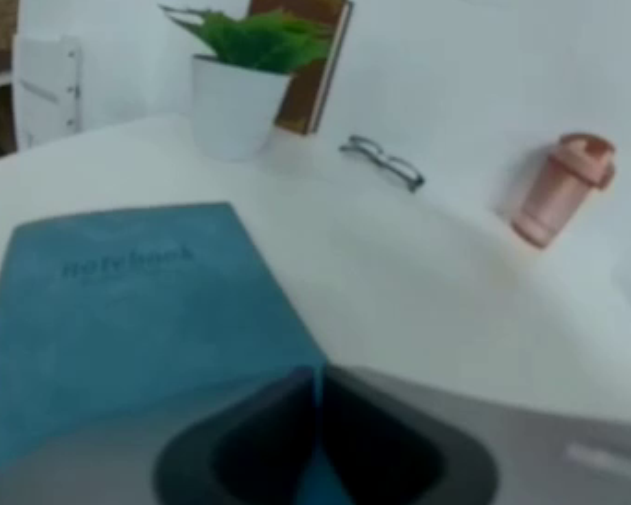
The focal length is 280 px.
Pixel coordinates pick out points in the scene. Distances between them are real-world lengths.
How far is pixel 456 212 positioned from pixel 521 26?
292 mm

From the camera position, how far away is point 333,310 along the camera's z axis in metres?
0.165

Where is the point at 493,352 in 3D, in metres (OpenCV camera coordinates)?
(0.122, 0.071, 0.170)

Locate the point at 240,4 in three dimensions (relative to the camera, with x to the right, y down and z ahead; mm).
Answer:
(-132, -433, 372)

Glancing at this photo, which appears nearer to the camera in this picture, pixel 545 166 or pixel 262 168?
pixel 262 168

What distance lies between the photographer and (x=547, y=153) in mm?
339

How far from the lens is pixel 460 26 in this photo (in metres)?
0.297

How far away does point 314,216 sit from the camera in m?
0.244

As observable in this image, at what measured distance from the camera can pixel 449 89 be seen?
35.0cm

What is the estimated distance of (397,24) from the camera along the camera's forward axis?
325 millimetres

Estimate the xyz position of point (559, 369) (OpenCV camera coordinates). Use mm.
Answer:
(191, 96, 171)

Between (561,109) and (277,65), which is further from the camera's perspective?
(561,109)

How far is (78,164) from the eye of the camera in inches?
7.87

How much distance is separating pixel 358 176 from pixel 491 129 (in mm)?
225

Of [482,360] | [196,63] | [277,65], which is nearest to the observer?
[482,360]

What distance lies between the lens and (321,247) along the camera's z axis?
8.28 inches

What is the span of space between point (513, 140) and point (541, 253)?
17.6cm

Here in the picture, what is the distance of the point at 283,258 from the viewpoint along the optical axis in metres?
0.187

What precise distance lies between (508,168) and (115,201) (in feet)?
1.654

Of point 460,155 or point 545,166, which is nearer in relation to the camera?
point 545,166

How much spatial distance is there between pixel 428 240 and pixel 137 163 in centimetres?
29.7

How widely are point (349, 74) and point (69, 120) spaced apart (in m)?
0.516

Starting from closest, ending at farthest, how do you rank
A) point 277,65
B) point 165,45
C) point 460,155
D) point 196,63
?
point 196,63
point 277,65
point 460,155
point 165,45
